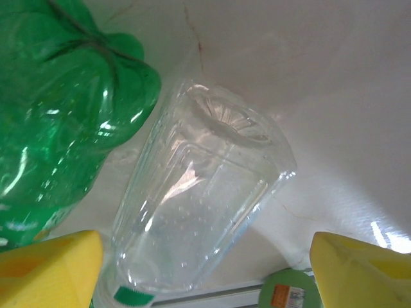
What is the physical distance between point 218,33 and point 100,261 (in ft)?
0.36

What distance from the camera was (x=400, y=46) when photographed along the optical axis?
0.12 metres

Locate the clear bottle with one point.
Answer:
[199,192]

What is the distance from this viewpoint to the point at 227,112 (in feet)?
0.46

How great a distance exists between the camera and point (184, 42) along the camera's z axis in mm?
121

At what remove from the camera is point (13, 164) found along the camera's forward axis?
0.09m

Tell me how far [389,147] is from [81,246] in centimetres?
17.1

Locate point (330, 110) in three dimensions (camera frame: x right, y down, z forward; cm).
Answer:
(7.0, -2.4, 13.9)

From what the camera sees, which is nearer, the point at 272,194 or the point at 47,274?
the point at 47,274

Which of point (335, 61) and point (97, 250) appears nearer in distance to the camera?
point (97, 250)

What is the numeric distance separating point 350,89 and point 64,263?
14.8 centimetres

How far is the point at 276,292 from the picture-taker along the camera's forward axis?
0.644 feet

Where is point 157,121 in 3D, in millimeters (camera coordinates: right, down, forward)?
(-26, -19, 141)

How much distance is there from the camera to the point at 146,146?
0.490ft

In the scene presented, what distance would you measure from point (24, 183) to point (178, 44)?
0.292 feet

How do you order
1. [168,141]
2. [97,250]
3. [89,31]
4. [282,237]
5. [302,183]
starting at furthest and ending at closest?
[282,237] → [302,183] → [168,141] → [89,31] → [97,250]

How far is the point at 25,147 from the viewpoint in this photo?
0.287 feet

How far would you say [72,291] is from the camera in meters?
0.07
